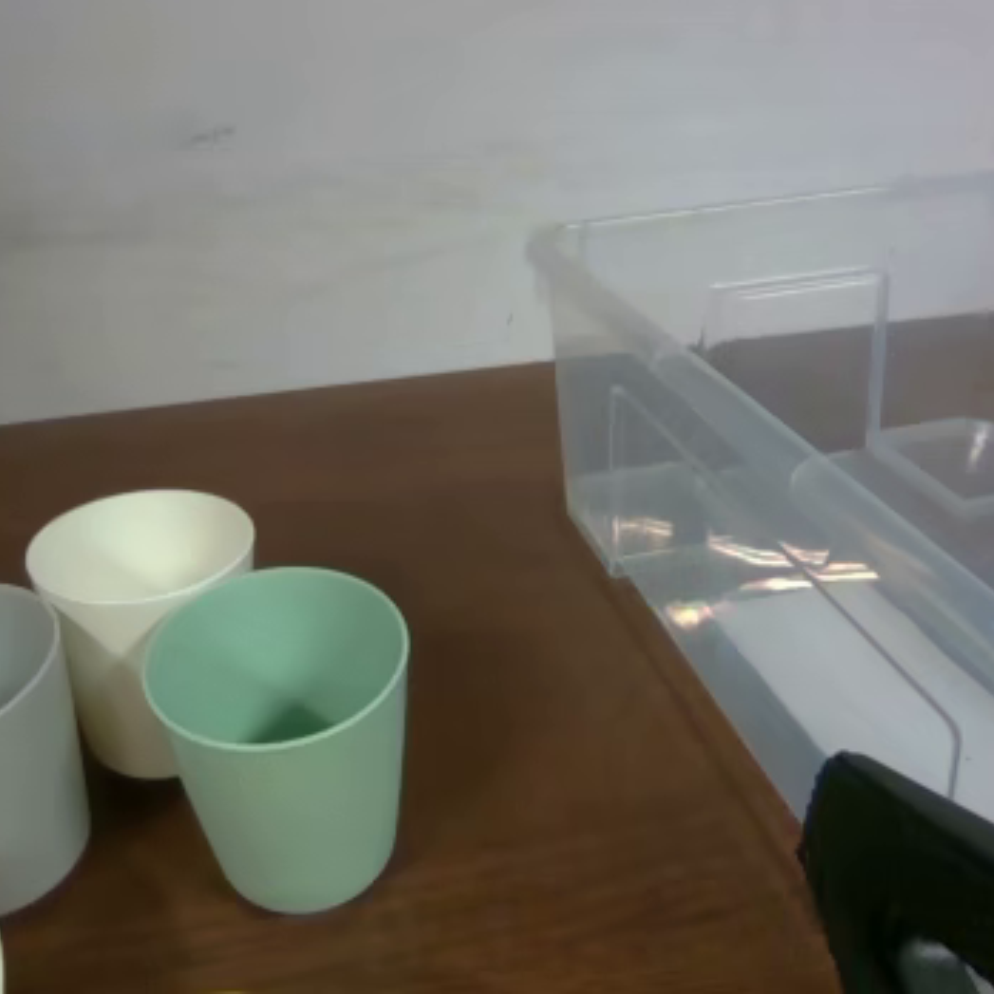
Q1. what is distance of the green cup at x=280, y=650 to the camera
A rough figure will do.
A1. 12 inches

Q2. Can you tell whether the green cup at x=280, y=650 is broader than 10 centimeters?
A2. No

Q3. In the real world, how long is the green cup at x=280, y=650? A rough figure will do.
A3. 4 inches

